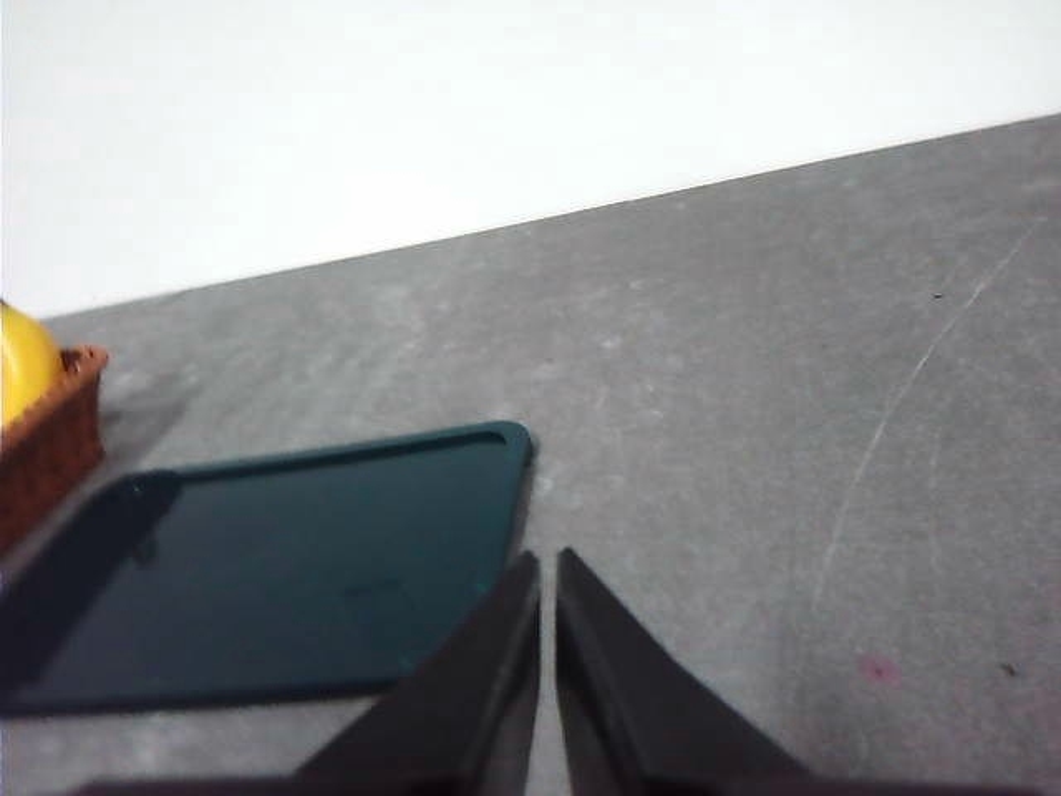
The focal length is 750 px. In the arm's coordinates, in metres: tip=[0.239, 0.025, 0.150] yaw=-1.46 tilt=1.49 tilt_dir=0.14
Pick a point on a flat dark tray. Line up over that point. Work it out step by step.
Flat dark tray: at (284, 566)
Where the gripper would land: below the image
Error right in the image: about -0.160 m
Error up in the image: about 0.181 m
Image right, in the arm's axes = (cos(yaw), sin(yaw)) = (cos(-1.46), sin(-1.46)) = (0.111, -0.994)
Image up, in the arm's axes = (-sin(yaw), cos(yaw)) = (0.994, 0.111)
Move = error right * image right + error up * image up = -0.160 * (0.111, -0.994) + 0.181 * (0.994, 0.111) = (0.162, 0.179) m
Target = tip + move = (0.239, 0.025) + (0.162, 0.179) = (0.401, 0.204) m
Distance to move = sqrt(0.162^2 + 0.179^2) = 0.241 m
Lined up before the move (within 0.02 m)? 0.241 >= 0.02, so no
